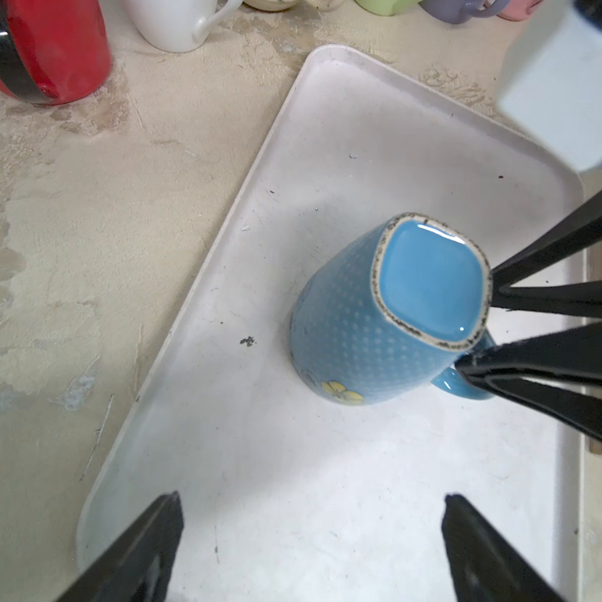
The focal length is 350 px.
Q: A speaker who always confuses left and right asks for 'the left one' of the white mug at pixel (173, 17) and the blue mug at pixel (391, 310) in this picture. Which do they actually want, the blue mug at pixel (391, 310) or the white mug at pixel (173, 17)?
A) the white mug
B) the blue mug
A: B
Q: If the arm carries something sideways from the blue mug at pixel (391, 310) to the red mug at pixel (29, 32), which direction does it move across the picture, left or right?
A) right
B) left
A: B
Q: With zero at the image's left edge, would a horizontal ruler reading at the red mug at pixel (29, 32) exceed one at the white mug at pixel (173, 17)?
A) yes
B) no
A: B
Q: A robot ignoring depth compares the image sizes of the white mug at pixel (173, 17) and the blue mug at pixel (391, 310). Would it overestimate or underestimate the true size of the blue mug at pixel (391, 310) relative to the white mug at pixel (173, 17)?
A) overestimate
B) underestimate
A: A
Q: If the red mug at pixel (29, 32) gets picked up only if it is not closer to the camera than the blue mug at pixel (391, 310), does the red mug at pixel (29, 32) get picked up?
A) yes
B) no
A: A
